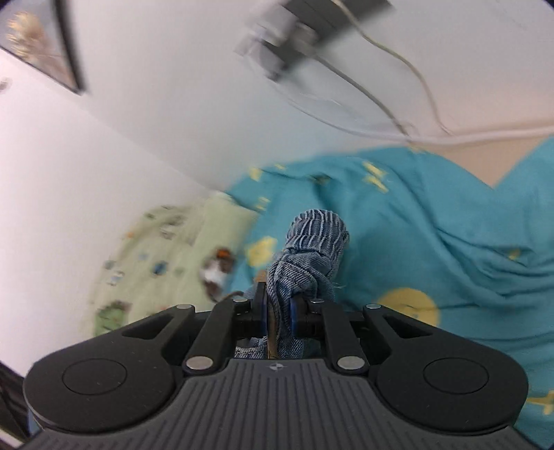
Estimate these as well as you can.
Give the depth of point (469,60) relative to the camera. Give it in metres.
0.187

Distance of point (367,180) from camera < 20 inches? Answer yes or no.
yes

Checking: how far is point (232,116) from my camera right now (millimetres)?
552

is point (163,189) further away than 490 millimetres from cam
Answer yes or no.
yes

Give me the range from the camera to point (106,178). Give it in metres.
1.005

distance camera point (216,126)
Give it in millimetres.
632

